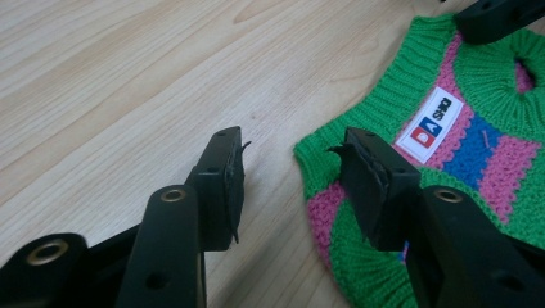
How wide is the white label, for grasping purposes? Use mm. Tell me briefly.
Measured across, the white label comes to 15 mm.

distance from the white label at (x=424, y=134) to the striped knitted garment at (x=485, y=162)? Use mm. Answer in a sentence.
Going straight from the white label at (x=424, y=134) to the striped knitted garment at (x=485, y=162) covers 27 mm.

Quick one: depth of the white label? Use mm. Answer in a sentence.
From where the picture was taken, the white label is about 122 mm away.

